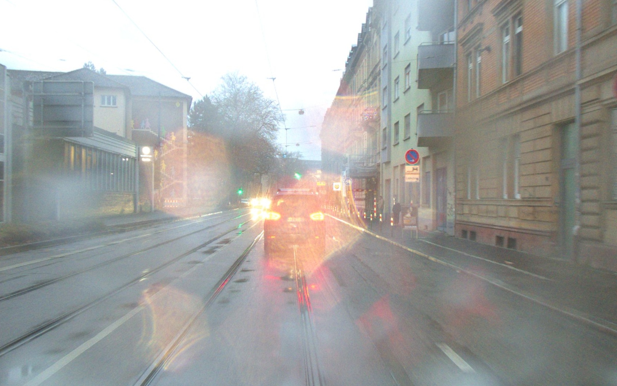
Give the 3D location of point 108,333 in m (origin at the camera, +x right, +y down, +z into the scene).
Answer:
(-2.31, 1.54, 6.82)

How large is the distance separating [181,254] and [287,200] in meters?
3.32

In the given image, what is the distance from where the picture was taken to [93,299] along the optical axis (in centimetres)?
916

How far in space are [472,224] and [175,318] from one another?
55.4 ft

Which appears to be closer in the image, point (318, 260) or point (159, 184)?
point (318, 260)

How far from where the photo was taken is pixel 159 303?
8.86 metres

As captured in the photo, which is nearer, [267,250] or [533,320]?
[533,320]

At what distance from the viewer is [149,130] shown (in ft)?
253

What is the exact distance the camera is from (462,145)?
24.0 meters

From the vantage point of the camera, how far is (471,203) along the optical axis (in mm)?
22886

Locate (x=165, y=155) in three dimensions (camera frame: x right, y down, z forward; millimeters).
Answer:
(-18715, -4689, 77608)

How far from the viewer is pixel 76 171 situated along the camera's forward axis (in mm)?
36475

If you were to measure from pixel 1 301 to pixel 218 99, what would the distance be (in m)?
70.4

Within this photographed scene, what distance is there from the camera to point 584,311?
846 cm

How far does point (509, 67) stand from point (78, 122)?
20476 millimetres

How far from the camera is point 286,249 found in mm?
16586

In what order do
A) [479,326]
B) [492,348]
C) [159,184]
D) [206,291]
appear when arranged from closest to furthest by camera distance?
[492,348]
[479,326]
[206,291]
[159,184]

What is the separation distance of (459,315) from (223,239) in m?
9.56

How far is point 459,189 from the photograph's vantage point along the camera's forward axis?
24331mm

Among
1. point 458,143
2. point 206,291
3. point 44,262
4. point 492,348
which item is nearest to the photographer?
point 492,348

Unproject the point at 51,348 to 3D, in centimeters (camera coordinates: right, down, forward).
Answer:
(-258, 150, 595)

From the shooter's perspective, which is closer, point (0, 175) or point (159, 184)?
point (0, 175)

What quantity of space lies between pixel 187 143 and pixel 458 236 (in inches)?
2329
